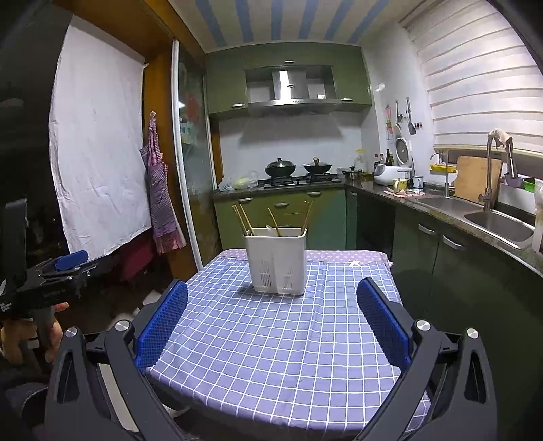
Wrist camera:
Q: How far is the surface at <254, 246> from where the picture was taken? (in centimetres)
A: 48.7 centimetres
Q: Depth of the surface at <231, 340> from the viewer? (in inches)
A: 14.6 inches
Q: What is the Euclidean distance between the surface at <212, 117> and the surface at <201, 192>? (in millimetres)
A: 932 millimetres
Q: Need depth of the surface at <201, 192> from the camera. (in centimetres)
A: 173.7 centimetres
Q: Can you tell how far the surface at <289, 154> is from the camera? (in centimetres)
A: 234.3 centimetres
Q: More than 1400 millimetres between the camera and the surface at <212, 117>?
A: Yes
